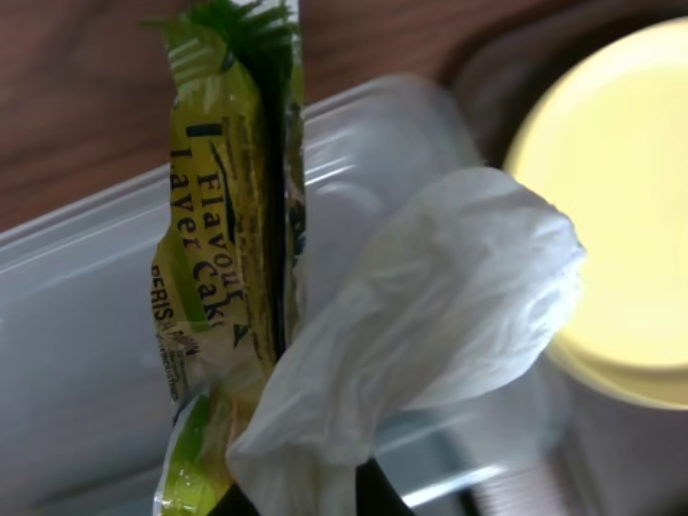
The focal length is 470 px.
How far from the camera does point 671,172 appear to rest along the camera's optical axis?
10.04 inches

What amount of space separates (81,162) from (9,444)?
0.535ft

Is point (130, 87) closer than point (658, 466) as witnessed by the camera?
Yes

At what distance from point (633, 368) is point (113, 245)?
11.19 inches

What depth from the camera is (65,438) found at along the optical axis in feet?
0.806

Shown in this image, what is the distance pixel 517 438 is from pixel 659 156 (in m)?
0.165

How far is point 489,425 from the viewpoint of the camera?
0.850 ft

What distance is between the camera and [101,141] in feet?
0.798

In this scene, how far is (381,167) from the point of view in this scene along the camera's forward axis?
0.802 feet

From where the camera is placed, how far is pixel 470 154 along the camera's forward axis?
25.2 cm

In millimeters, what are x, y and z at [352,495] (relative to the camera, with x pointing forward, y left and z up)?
(61, -1, -31)

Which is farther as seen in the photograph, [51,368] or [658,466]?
[658,466]

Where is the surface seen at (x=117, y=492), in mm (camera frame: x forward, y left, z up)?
(248, 126, -130)

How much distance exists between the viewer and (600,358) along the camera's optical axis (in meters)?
0.256

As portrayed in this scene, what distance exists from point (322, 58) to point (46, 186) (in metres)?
0.165

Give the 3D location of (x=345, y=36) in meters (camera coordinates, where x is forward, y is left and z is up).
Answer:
(0.248, 0.000, 0.117)

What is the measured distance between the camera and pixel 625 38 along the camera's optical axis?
231 millimetres

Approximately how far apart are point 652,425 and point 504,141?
17.2 centimetres

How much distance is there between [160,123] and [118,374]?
13.8 cm

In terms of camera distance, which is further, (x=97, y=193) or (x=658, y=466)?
(x=658, y=466)

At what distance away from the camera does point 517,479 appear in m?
0.261
